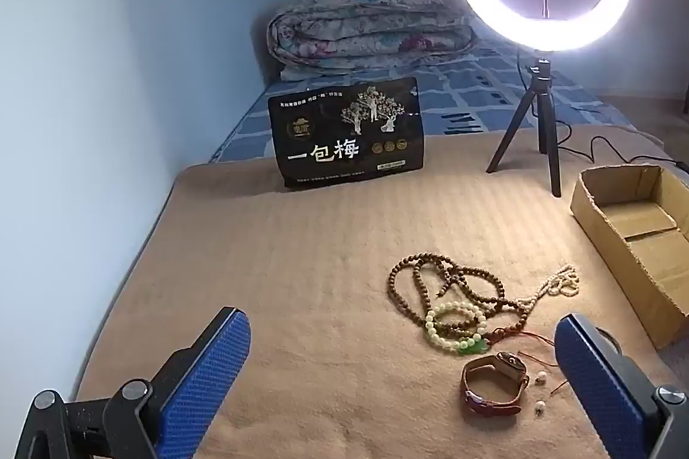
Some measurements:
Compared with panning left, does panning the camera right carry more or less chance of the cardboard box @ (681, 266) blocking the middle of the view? More.
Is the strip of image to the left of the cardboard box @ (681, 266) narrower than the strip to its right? No.
